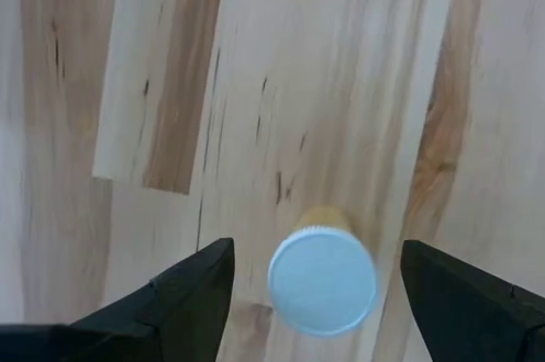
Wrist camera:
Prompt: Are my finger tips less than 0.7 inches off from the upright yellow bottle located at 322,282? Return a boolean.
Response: false

